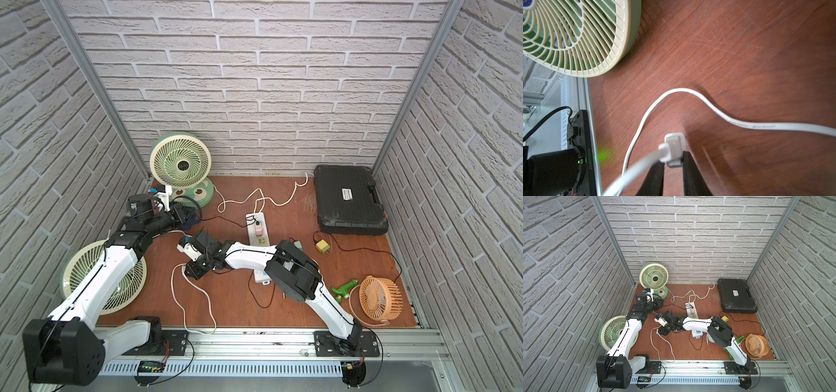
In the wrist camera image, the vertical offset of the white plug at (x=674, y=149) from the gripper's pointing line is 1.6 centimetres up.
